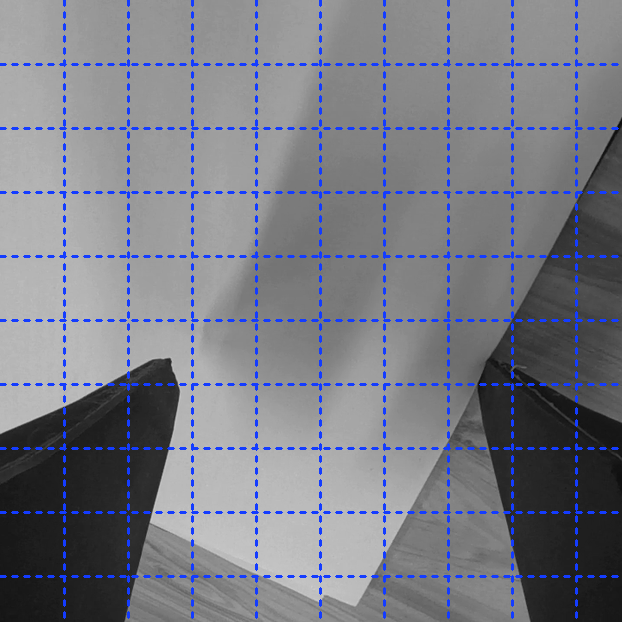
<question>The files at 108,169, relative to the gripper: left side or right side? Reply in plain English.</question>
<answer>left</answer>
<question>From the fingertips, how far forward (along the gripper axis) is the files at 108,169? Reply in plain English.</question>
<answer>About 40 millimetres along the axis.</answer>
